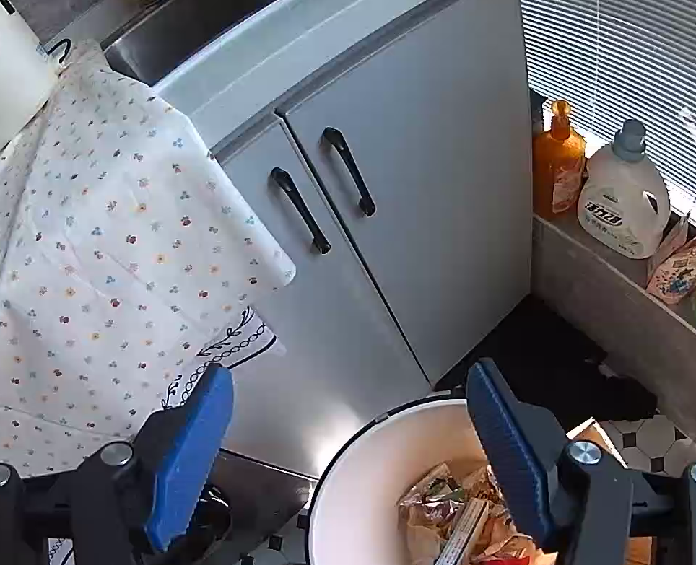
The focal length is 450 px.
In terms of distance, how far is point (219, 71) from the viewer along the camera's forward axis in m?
0.313

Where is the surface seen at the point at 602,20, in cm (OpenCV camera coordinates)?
(36.7, -36.7, 47.5)

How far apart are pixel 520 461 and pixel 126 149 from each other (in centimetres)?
31.4

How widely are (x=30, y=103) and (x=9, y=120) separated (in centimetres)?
3.8

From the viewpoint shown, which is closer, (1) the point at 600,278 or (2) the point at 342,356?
(2) the point at 342,356

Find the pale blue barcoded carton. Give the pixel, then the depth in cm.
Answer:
[460,543], 41.7 cm

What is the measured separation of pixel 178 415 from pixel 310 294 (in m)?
0.424

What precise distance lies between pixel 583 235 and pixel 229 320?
62.6cm

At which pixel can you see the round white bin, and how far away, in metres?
[349,485], 0.379 metres

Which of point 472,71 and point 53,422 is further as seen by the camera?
point 472,71

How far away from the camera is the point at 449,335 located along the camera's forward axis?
845mm

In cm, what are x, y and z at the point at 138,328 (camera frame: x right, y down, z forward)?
(-17.5, 4.1, 34.3)

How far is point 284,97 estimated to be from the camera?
0.342 m

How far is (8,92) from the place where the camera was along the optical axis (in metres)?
0.411

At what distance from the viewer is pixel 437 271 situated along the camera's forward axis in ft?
2.170

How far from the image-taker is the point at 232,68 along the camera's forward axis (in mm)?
307

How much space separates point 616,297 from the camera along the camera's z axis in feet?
2.337

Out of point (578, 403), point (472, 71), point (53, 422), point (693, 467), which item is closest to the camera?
point (693, 467)

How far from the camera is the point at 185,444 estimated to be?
83mm
